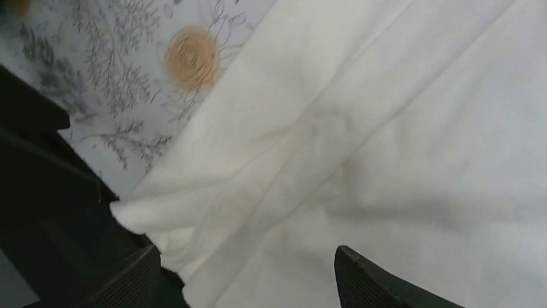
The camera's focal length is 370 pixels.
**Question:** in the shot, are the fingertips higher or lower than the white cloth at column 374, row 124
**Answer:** lower

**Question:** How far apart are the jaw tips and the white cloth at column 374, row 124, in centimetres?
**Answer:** 10.2

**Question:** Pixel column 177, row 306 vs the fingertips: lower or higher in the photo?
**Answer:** lower

